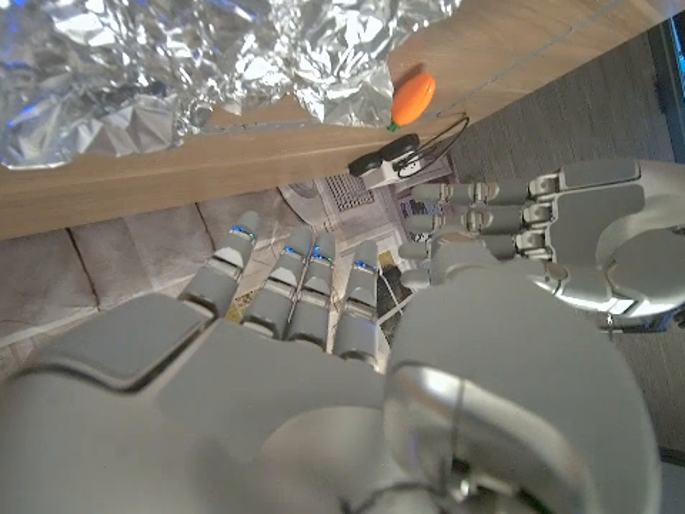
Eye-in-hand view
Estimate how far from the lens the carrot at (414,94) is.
about 35.2 centimetres

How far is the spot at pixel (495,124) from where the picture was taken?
about 187.0 centimetres

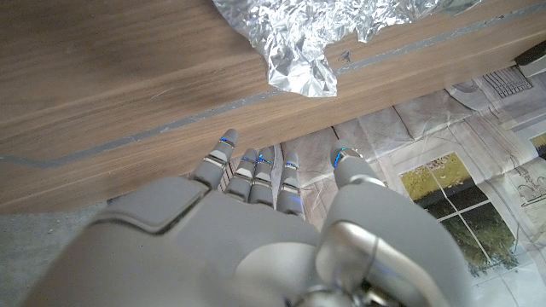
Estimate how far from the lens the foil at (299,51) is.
about 15.3 centimetres

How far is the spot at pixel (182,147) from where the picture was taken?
about 33.2 centimetres

